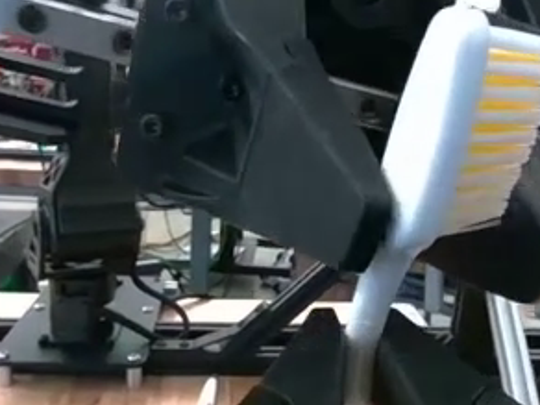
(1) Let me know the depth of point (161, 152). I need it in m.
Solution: 0.135 meters
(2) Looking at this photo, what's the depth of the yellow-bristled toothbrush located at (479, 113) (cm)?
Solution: 8.6 centimeters
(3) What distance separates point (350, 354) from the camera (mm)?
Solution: 89 millimeters
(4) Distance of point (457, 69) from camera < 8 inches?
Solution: yep
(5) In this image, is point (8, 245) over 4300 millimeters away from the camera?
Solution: nope
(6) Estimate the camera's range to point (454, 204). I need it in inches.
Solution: 3.5 inches
